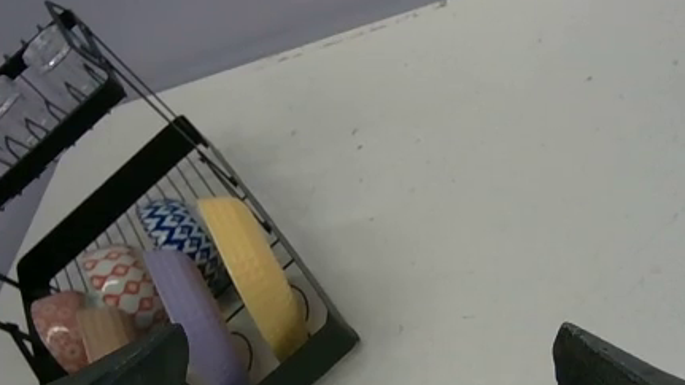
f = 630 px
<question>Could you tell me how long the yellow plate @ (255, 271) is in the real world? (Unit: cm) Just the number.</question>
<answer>13.5</answer>
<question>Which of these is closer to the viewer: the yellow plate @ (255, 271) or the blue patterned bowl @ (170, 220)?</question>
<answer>yellow plate</answer>
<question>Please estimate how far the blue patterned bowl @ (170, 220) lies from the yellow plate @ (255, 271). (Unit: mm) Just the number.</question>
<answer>156</answer>
